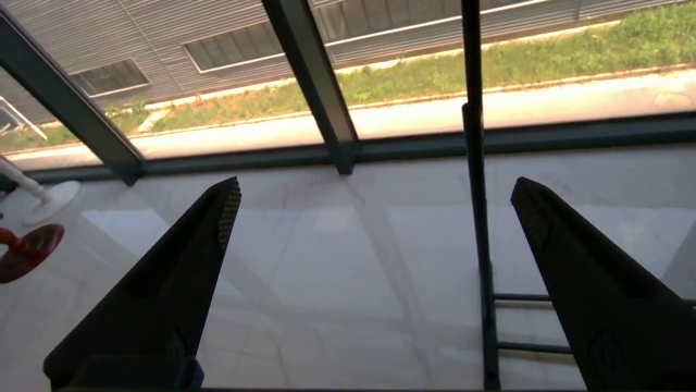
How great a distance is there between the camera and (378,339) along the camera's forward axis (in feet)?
2.986

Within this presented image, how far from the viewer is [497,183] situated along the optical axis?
3.698ft

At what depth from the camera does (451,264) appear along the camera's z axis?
0.999m

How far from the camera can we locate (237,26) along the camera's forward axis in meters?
1.282

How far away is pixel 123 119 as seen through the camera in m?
1.768

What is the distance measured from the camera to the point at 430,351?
2.830ft

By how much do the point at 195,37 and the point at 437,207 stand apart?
3.620 ft

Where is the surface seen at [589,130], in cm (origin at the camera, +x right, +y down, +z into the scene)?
(74.9, -20.8, 109.2)

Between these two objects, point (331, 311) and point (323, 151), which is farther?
point (323, 151)

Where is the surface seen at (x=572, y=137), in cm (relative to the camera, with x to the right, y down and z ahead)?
(69.9, -18.6, 109.8)

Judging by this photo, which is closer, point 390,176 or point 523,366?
point 523,366

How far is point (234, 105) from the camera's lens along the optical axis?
5.114 feet

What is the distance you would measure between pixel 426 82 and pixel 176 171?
1.192 metres

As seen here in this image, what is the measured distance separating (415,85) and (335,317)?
0.841 metres

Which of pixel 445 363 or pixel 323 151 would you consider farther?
pixel 323 151

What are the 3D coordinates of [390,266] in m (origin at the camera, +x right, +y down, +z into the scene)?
(0.129, 0.199, 1.037)

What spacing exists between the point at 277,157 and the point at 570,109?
104.7 cm

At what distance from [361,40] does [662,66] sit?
36.72 inches

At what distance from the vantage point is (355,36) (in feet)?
3.950

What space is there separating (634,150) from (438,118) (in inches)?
23.17

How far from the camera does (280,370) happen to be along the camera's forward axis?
932 millimetres
